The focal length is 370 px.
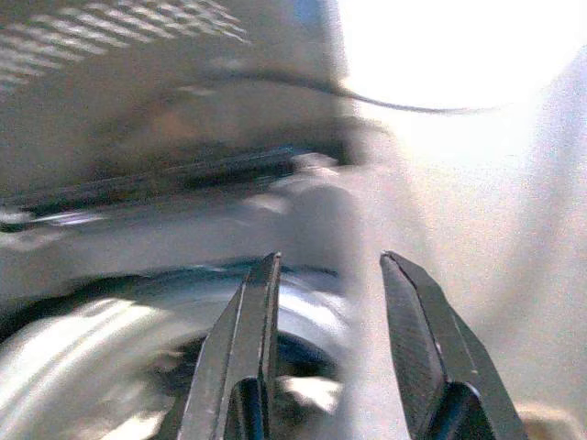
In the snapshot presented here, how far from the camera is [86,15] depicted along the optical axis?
31.8 centimetres

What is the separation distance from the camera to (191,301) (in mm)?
471

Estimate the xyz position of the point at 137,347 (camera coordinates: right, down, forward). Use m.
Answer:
(-0.213, 0.180, 0.502)

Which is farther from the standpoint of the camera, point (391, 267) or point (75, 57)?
point (75, 57)

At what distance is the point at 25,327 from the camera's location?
45.6cm

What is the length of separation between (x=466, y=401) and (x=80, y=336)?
51.8cm

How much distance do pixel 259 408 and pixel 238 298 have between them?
0.025 meters

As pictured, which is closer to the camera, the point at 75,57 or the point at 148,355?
the point at 75,57

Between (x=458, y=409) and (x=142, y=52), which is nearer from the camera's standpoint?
(x=458, y=409)

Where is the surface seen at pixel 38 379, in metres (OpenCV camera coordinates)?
(-0.310, 0.199, 0.450)

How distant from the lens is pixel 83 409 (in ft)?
1.605

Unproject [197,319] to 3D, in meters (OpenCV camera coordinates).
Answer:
(-0.126, 0.137, 0.486)

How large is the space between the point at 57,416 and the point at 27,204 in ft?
0.906

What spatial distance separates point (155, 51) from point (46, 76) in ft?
0.338

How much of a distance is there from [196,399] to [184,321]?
0.455m

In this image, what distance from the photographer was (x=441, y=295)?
8.6 cm

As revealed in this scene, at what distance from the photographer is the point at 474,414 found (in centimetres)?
6.4

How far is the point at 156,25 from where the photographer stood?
0.326 metres

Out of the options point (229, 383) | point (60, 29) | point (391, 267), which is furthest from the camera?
point (60, 29)

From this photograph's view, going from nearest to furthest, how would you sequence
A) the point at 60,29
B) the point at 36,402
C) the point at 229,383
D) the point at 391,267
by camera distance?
1. the point at 229,383
2. the point at 391,267
3. the point at 60,29
4. the point at 36,402

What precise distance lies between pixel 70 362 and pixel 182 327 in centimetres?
14.2

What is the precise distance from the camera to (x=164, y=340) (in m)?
0.502

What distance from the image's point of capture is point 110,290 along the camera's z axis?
0.466 m
